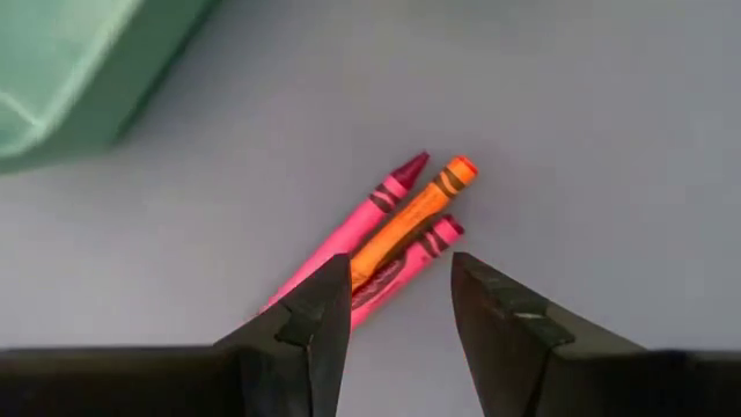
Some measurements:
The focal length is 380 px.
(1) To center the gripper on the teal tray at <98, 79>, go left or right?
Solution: left
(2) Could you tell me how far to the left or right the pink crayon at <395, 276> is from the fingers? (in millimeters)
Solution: left 2
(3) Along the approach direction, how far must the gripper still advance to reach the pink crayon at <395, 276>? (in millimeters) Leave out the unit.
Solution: 12
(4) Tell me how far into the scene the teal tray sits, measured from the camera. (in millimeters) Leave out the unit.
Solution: 94
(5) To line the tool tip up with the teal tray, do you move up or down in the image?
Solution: up
